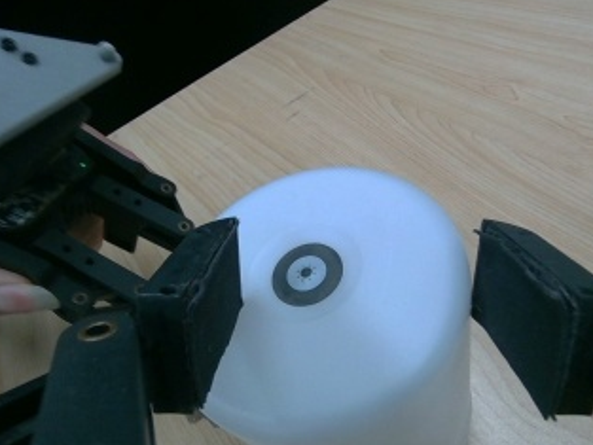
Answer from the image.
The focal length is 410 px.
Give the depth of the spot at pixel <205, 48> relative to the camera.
595 mm

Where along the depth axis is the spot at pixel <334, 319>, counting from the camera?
106 mm

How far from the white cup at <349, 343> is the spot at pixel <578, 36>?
365 mm

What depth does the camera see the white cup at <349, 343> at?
98 mm

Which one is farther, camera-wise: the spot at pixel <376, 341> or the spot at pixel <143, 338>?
The spot at pixel <376, 341>

